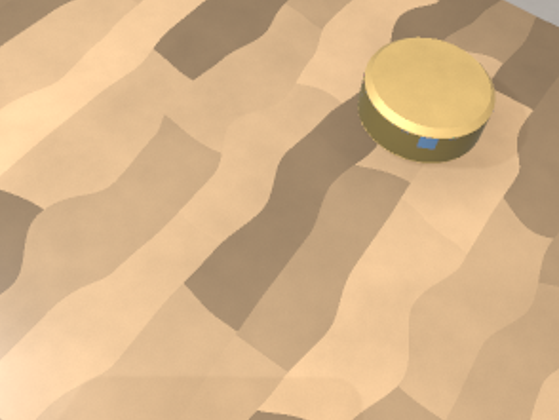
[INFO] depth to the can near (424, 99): 17 inches
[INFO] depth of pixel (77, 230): 16 inches
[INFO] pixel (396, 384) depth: 15 inches
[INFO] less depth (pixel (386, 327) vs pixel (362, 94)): pixel (386, 327)
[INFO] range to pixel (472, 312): 15 inches
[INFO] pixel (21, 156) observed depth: 17 inches
